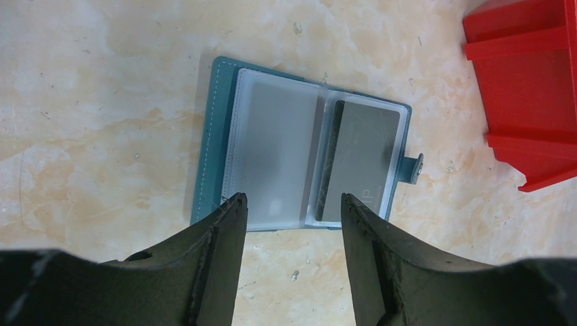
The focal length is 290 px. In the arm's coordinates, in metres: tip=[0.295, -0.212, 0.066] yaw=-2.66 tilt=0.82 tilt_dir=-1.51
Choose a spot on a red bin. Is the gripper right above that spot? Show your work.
Red bin: at (520, 30)
Going straight down, the gripper lands at: (268, 185)
Offset right in the picture ≈ 0.177 m
Offset up in the picture ≈ 0.106 m
Picture right, in the arm's axes = (cos(yaw), sin(yaw)) = (cos(-2.66), sin(-2.66)) = (-0.886, -0.463)
Picture up, in the arm's axes = (-sin(yaw), cos(yaw)) = (0.463, -0.886)
Move = offset right × picture right + offset up × picture up = 0.177 × (-0.886, -0.463) + 0.106 × (0.463, -0.886) = (-0.108, -0.176) m
Target = tip + move = (0.295, -0.212) + (-0.108, -0.176) = (0.187, -0.388) m
Distance to move = √((-0.108)² + (-0.176)²) = 0.206 m
Lined up (within 0.02 m)? 0.206 ≥ 0.02, so no
